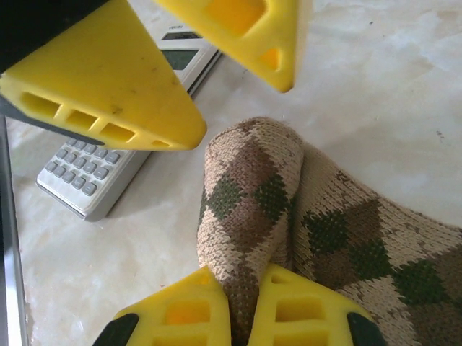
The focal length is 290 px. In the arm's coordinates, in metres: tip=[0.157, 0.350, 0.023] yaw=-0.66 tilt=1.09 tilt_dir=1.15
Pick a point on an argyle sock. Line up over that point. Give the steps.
Argyle sock: at (325, 238)
Spot straight below the gripper: (233, 283)
Offset right in the picture ≈ 0.030 m
Offset up in the picture ≈ 0.015 m
Picture right, in the arm's axes = (cos(yaw), sin(yaw)) = (cos(-0.66), sin(-0.66)) = (0.790, -0.613)
Picture up, in the arm's axes = (-sin(yaw), cos(yaw)) = (0.613, 0.790)
Move = offset right × picture right + offset up × picture up = 0.030 × (0.790, -0.613) + 0.015 × (0.613, 0.790) = (0.033, -0.007) m
New position = tip + move = (0.157, 0.350) + (0.033, -0.007) = (0.190, 0.343) m
Distance to move = √(0.033² + (-0.007)²) = 0.034 m
Already lined up (within 0.02 m)? 0.034 ≥ 0.02, so no
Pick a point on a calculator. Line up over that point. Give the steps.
Calculator: at (94, 176)
Spot straight below the gripper: (233, 283)
Offset right in the picture ≈ -0.095 m
Offset up in the picture ≈ 0.073 m
Picture right, in the arm's axes = (cos(yaw), sin(yaw)) = (cos(-0.66), sin(-0.66)) = (0.790, -0.613)
Picture up, in the arm's axes = (-sin(yaw), cos(yaw)) = (0.613, 0.790)
Move = offset right × picture right + offset up × picture up = -0.095 × (0.790, -0.613) + 0.073 × (0.613, 0.790) = (-0.030, 0.116) m
New position = tip + move = (0.157, 0.350) + (-0.030, 0.116) = (0.127, 0.466) m
Distance to move = √((-0.030)² + 0.116²) = 0.120 m
Already lined up (within 0.02 m)? 0.120 ≥ 0.02, so no
